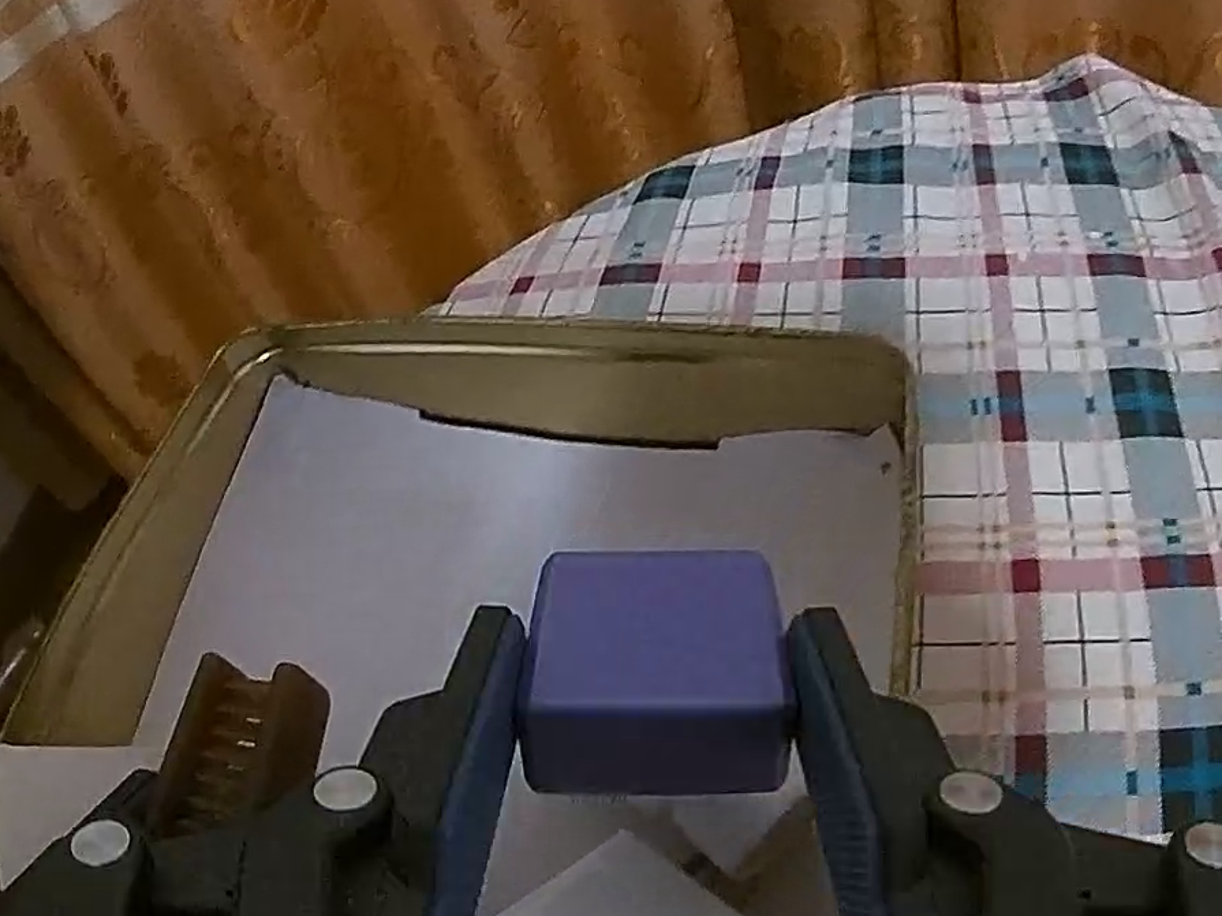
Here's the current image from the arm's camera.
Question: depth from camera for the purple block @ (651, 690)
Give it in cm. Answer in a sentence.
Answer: The purple block @ (651, 690) has a depth from the camera of 10.9 cm.

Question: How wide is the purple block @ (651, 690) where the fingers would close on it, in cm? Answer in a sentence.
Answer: A gripper closing on the purple block @ (651, 690) needs an opening of about 3.5 cm.

